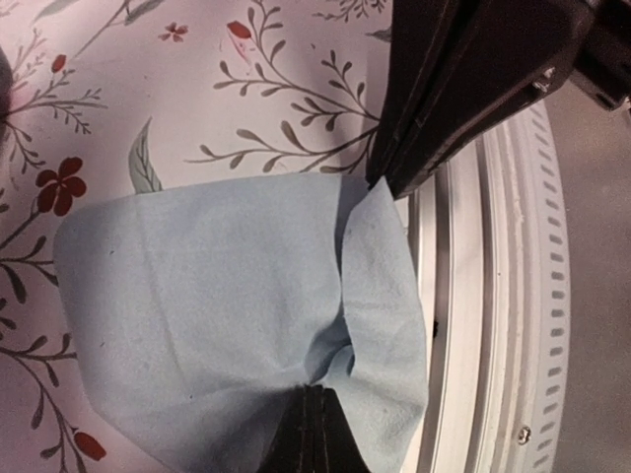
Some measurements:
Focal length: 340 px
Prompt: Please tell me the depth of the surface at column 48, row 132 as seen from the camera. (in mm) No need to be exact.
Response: 81

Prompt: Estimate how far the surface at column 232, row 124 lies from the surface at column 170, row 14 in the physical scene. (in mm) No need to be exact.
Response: 57

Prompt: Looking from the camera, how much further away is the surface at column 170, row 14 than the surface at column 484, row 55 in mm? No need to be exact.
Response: 42

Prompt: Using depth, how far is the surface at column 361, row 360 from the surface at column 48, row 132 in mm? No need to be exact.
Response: 123

